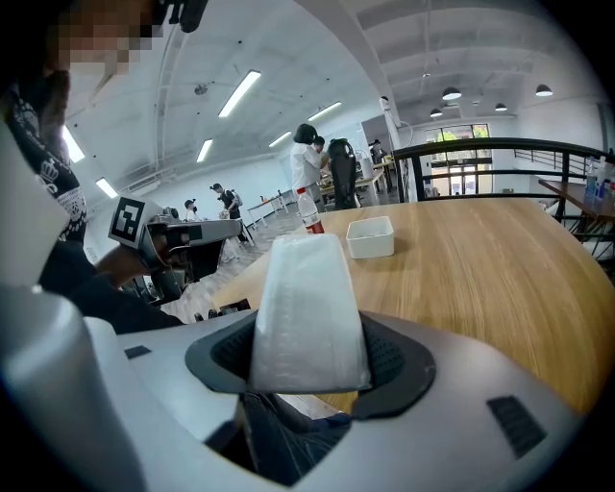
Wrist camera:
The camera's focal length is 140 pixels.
Operator: what depth is pixel column 265, row 197 at
Robot: 5.59 m
Operator: what depth is pixel column 209, row 209 at
Robot: 4.40 m
Operator: what depth is pixel column 317, row 119 at
Robot: 4.37 m
Operator: what depth is pixel column 280, row 118 at
Robot: 4.05 m
Operator: what depth is pixel column 332, row 353 at
Robot: 0.06 m
